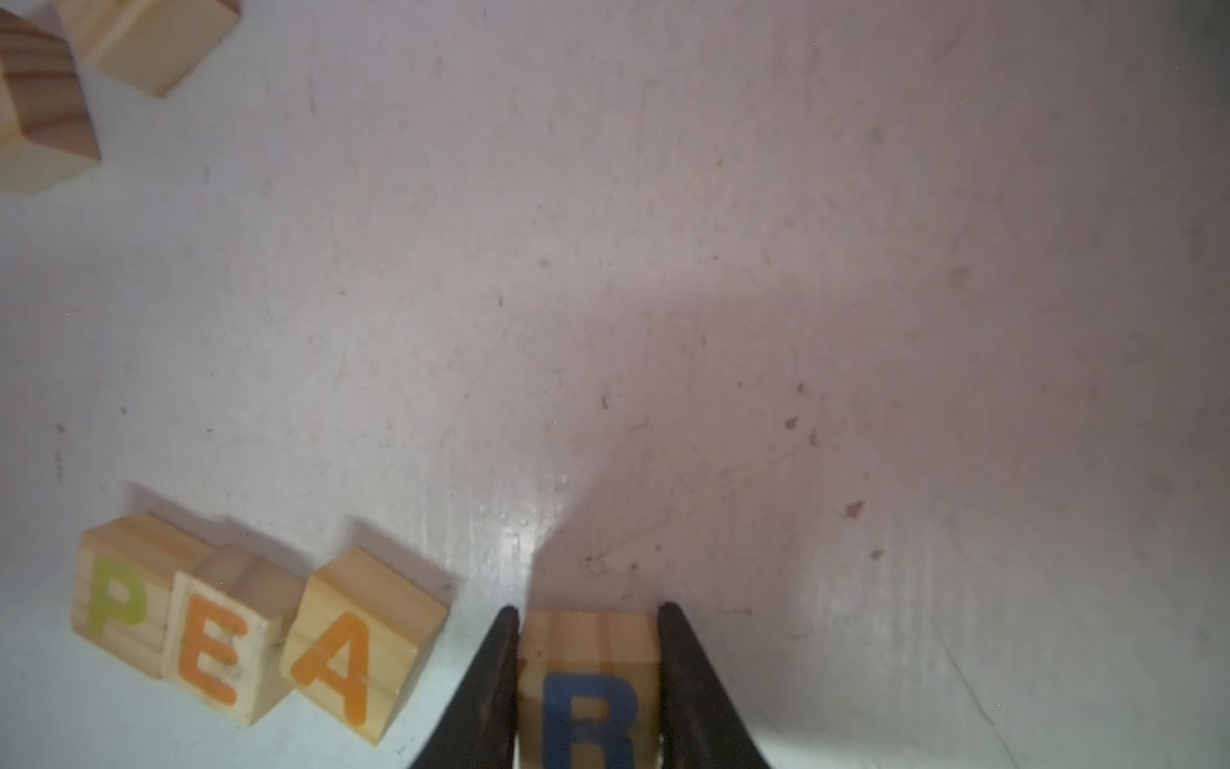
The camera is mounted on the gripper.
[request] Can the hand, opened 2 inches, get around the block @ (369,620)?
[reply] Yes
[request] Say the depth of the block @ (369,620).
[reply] 10.5 centimetres
